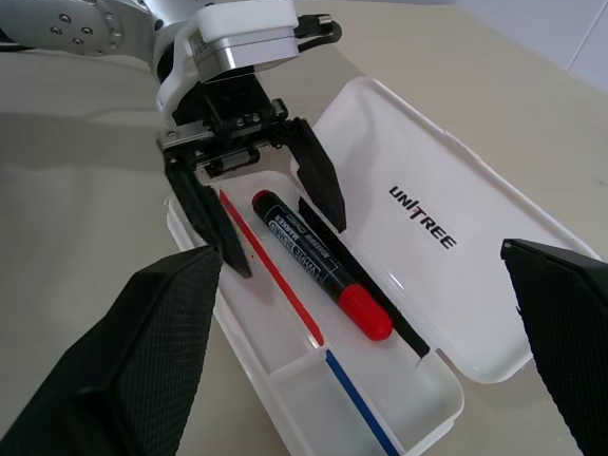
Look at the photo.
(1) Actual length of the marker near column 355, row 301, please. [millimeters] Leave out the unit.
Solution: 126
